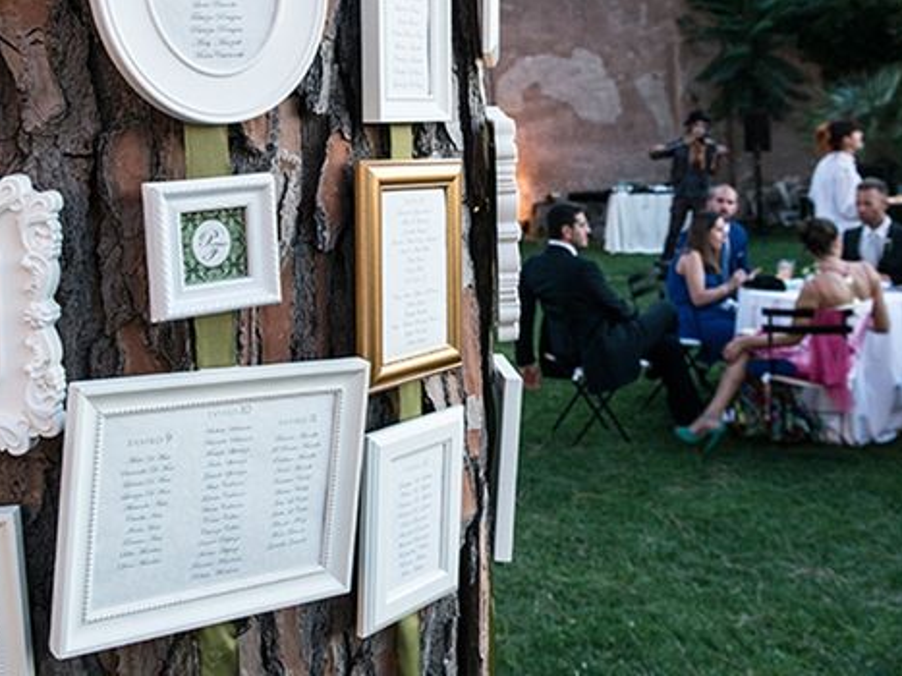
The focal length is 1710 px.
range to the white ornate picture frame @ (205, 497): 154 centimeters
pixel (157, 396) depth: 151 centimeters
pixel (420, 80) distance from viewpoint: 161 centimeters
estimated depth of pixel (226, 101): 152 centimeters
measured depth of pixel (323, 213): 157 centimeters
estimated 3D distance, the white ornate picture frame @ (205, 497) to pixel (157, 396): 11 centimeters
